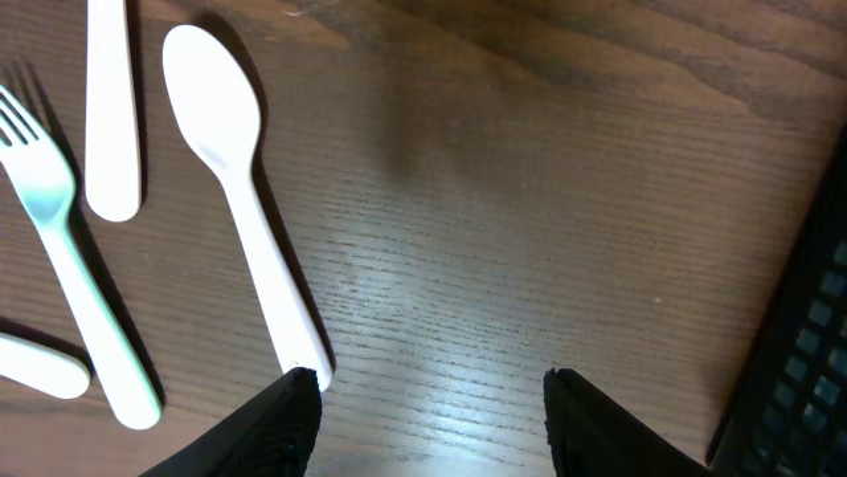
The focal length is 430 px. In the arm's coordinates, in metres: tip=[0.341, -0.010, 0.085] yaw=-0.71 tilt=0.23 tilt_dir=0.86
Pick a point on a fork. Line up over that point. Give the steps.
Fork: pixel (60, 252)
Where the gripper would land: (424, 266)
Error right in the picture ≈ -0.156 m
Error up in the picture ≈ 0.005 m
Picture right, in the arm's axes = (cos(yaw), sin(yaw)) = (cos(-0.71), sin(-0.71)) = (0.758, -0.652)
Picture up, in the arm's axes = (-sin(yaw), cos(yaw)) = (0.652, 0.758)
Move = error right × picture right + error up × picture up = -0.156 × (0.758, -0.652) + 0.005 × (0.652, 0.758) = (-0.115, 0.106) m
Goal = tip + move = (0.341, -0.010) + (-0.115, 0.106) = (0.226, 0.096) m
Distance to move = √((-0.115)² + 0.106²) = 0.156 m
Lined up to begin with (within 0.02 m)? 0.156 ≥ 0.02, so no
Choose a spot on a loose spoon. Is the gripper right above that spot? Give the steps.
Loose spoon: pixel (245, 211)
Where the gripper would land: (424, 266)
Error right in the picture ≈ -0.075 m
Error up in the picture ≈ 0.024 m
Picture right, in the arm's axes = (cos(yaw), sin(yaw)) = (cos(-0.71), sin(-0.71)) = (0.758, -0.652)
Picture up, in the arm's axes = (-sin(yaw), cos(yaw)) = (0.652, 0.758)
Move = error right × picture right + error up × picture up = -0.075 × (0.758, -0.652) + 0.024 × (0.652, 0.758) = (-0.041, 0.067) m
Goal = tip + move = (0.341, -0.010) + (-0.041, 0.067) = (0.300, 0.057) m
Distance to move = √((-0.041)² + 0.067²) = 0.079 m
Lined up (within 0.02 m)? 0.079 ≥ 0.02, so no
